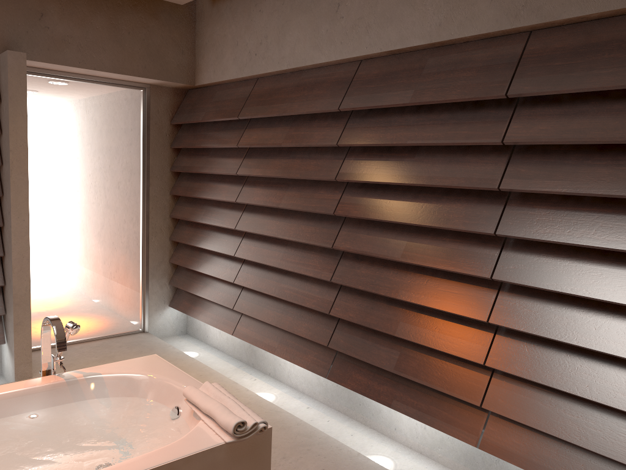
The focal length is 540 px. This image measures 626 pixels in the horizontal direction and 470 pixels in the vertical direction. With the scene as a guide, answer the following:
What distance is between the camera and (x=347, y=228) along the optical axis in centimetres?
301

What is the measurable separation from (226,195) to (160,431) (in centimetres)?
213

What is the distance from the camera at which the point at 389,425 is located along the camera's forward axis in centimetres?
300

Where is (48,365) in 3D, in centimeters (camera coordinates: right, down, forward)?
(-110, 54, 225)

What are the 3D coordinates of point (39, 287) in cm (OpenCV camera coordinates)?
(-197, 38, 391)

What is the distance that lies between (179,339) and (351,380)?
2.06 metres

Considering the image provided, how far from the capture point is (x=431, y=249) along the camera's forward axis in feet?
8.42

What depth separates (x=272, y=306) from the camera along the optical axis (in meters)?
3.55

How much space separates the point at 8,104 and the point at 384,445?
2898 millimetres

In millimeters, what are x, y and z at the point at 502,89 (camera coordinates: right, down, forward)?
(781, -600, 2231)

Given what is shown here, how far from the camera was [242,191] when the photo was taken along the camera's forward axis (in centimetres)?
374

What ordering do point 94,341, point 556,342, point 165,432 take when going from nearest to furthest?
point 165,432 < point 556,342 < point 94,341

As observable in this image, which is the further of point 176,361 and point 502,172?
point 176,361

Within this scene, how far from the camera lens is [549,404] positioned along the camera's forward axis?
7.16 feet

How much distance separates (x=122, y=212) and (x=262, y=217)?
1.33 m

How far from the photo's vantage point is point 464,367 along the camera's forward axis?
249 cm

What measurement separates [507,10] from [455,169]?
69 cm

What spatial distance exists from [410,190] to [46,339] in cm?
178

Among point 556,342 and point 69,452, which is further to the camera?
point 556,342

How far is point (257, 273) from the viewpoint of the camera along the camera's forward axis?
3.67 metres

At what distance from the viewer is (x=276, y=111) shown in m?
3.36

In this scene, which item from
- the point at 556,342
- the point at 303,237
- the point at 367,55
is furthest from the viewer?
the point at 303,237

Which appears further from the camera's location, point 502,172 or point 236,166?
point 236,166
